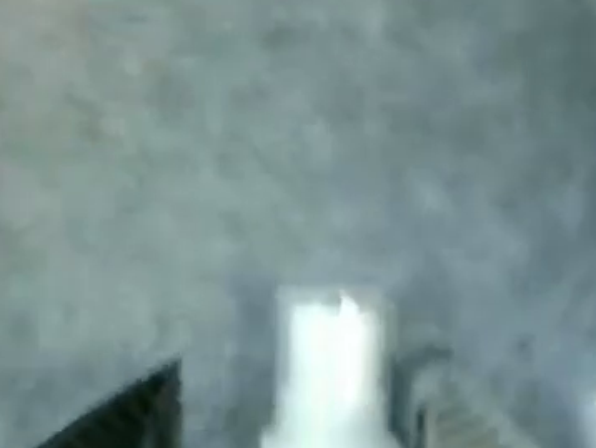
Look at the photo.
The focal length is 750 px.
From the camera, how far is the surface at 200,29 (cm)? Roughly 11.6 centimeters
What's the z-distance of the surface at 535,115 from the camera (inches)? Roughly 4.3 inches
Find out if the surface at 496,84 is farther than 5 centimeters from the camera Yes
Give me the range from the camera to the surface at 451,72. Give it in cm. Roughly 11.0 centimeters
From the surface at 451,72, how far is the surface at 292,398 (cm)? Roughly 5.3 centimeters
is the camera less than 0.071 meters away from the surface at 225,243 No
